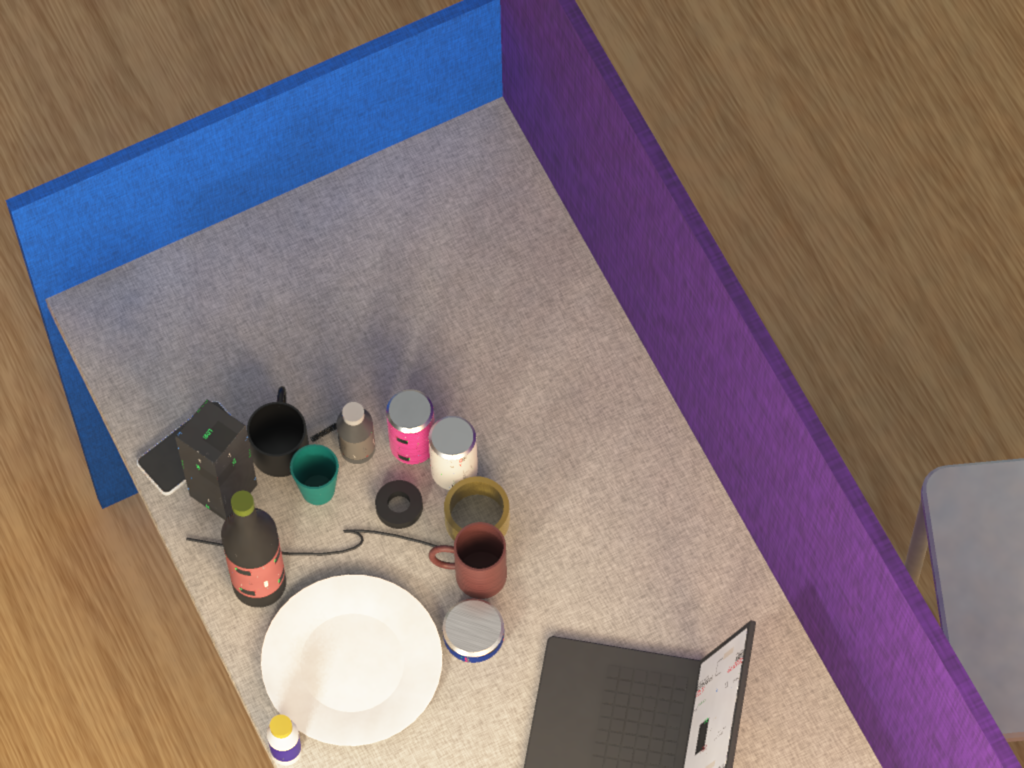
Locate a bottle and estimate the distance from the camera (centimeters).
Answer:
(355, 434), 496.5 centimeters

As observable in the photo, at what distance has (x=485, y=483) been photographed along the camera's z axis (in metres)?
4.989

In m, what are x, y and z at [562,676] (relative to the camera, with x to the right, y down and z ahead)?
(0.070, 0.403, 4.907)

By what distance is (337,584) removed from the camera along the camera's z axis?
496.3 cm

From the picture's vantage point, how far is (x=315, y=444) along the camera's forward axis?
16.316 ft

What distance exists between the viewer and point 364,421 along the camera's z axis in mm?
4962

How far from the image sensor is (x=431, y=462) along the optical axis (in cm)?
498.9

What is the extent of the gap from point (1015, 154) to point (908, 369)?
0.454 metres

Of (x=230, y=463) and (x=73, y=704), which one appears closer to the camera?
(x=230, y=463)

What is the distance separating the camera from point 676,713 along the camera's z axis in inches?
192.24

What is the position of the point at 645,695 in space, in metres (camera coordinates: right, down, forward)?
(0.183, 0.428, 4.894)

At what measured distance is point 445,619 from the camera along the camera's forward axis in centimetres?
492.0

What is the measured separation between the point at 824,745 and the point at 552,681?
38.3 cm

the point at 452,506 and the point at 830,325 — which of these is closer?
the point at 452,506

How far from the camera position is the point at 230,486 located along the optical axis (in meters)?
4.940

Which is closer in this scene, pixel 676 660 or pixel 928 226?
pixel 676 660

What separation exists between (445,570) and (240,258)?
0.573m

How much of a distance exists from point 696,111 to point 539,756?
167.2cm

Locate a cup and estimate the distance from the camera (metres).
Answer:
(315, 473), 5.037 metres
